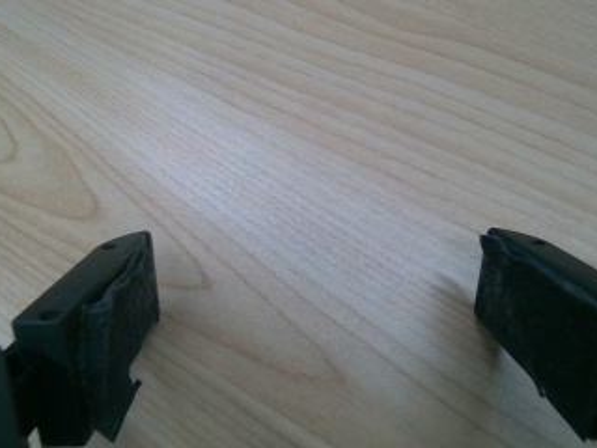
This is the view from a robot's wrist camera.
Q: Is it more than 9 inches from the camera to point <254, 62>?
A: no
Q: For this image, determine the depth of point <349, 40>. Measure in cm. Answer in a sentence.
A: The estimated depth of point <349, 40> from the camera is 15.3 centimetres.
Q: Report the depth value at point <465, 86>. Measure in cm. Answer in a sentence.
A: The depth of point <465, 86> is 14.3 centimetres.
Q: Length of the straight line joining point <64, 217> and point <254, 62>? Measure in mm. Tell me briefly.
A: Straight-line distance, point <64, 217> to point <254, 62>: 83 millimetres.
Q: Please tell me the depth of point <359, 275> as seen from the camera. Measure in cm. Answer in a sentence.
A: The distance between the lens and point <359, 275> is 10.8 centimetres.
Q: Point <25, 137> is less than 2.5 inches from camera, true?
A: no
